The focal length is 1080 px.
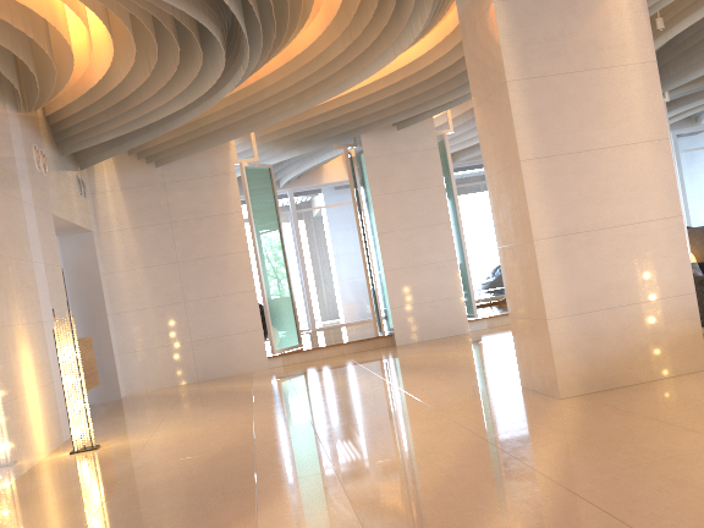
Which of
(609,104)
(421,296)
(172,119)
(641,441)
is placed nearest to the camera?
(641,441)

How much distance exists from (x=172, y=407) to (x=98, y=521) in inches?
279

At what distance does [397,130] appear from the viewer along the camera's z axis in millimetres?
17896

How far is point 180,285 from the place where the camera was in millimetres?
17818

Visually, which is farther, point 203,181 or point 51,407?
point 203,181

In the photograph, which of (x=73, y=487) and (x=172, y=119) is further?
(x=172, y=119)

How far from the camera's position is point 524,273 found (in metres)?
8.72

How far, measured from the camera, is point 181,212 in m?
17.9

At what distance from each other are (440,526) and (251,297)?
43.1ft

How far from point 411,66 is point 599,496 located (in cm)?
1061

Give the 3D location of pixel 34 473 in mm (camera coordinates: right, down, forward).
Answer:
(-2714, 1807, 9660)

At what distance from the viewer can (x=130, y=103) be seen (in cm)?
1336

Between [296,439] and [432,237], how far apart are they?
9504mm

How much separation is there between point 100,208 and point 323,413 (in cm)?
870

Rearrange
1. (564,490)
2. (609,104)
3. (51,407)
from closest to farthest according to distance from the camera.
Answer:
1. (564,490)
2. (609,104)
3. (51,407)

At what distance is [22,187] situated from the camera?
12067 millimetres

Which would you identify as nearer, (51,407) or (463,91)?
(51,407)

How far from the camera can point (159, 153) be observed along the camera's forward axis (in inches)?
688

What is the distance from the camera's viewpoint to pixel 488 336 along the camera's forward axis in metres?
16.4

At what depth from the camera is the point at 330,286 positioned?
2546cm

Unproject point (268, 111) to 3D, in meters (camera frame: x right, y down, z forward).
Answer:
(-1.13, -2.08, 15.01)

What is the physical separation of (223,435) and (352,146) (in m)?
9.20

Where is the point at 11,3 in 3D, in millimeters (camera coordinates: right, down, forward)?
(-2926, -2258, 9753)
